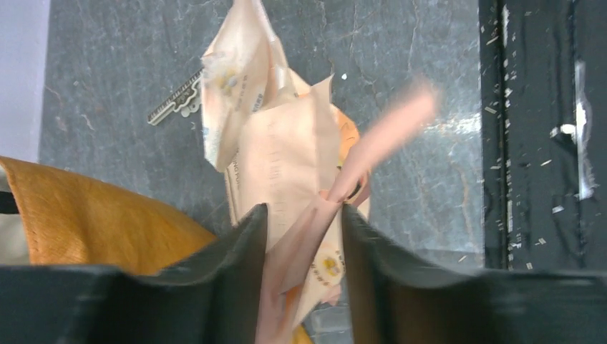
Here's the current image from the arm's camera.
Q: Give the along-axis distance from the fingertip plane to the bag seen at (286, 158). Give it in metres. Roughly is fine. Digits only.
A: 0.03
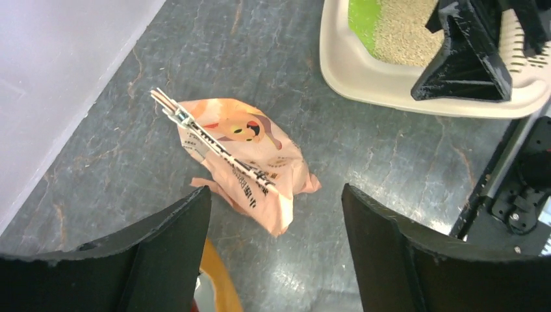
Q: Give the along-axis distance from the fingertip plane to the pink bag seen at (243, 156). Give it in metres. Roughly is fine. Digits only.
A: 0.17
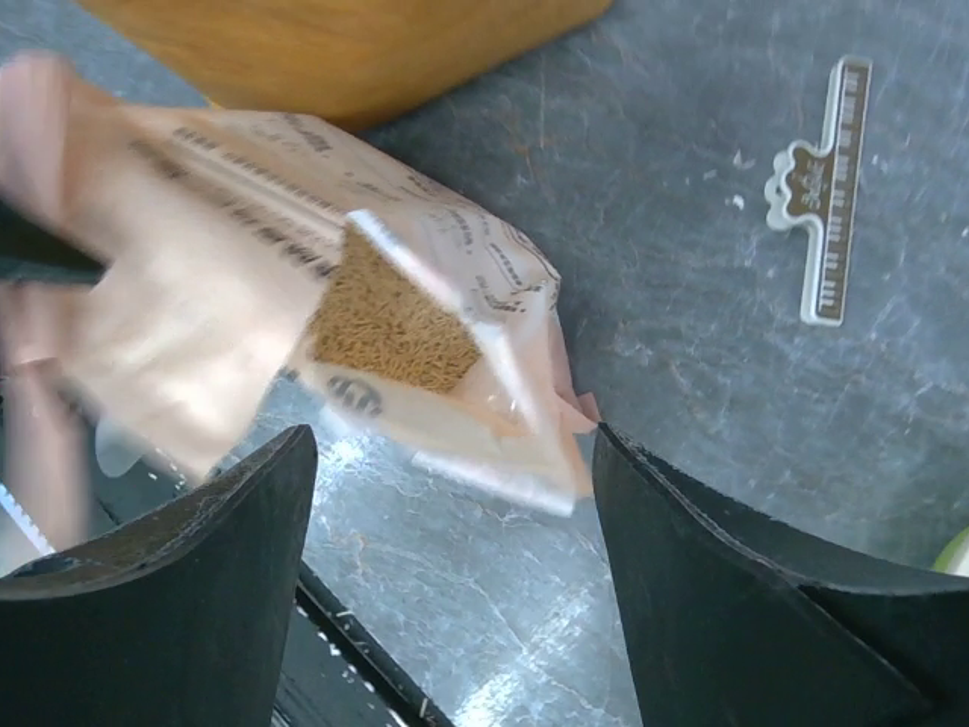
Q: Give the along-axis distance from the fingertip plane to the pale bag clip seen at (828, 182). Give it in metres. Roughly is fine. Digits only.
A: 0.22
